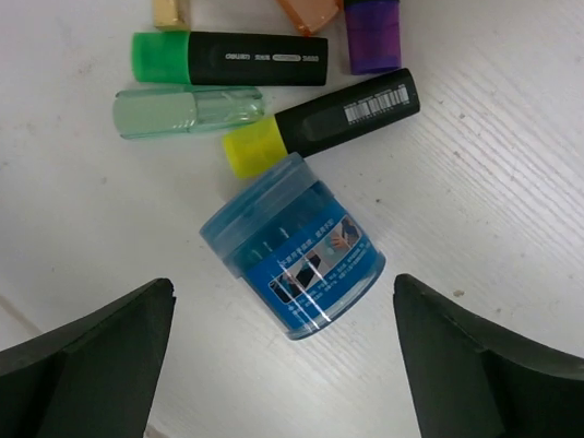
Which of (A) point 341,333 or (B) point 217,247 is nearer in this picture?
(B) point 217,247

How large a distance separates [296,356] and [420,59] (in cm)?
18.3

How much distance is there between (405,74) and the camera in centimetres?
21.8

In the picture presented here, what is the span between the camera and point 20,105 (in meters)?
0.259

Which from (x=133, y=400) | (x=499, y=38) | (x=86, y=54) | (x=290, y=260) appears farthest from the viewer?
(x=86, y=54)

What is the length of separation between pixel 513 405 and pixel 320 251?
0.410ft

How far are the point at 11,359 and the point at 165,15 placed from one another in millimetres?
192

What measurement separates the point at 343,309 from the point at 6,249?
22.6cm

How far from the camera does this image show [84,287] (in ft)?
0.899

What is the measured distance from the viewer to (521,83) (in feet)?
0.725

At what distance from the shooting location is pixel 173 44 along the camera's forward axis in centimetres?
22.5

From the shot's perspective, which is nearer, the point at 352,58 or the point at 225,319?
the point at 352,58

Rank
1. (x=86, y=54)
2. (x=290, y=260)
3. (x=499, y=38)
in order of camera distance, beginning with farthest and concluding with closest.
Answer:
(x=86, y=54)
(x=499, y=38)
(x=290, y=260)

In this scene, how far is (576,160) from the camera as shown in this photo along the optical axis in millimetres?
223

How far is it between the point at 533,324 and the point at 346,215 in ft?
0.436

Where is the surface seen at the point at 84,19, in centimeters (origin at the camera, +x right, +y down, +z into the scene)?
(-11.7, -11.3, 24.5)

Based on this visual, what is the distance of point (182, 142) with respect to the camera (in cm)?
24.9

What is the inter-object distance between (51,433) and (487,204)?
0.222m

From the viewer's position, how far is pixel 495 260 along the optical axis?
0.779 feet

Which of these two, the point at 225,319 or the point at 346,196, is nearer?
the point at 346,196

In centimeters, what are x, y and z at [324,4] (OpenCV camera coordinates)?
(1.6, -10.6, 21.6)

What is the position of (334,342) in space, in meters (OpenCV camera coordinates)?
(0.026, 0.074, 0.258)

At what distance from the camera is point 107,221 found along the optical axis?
10.39 inches
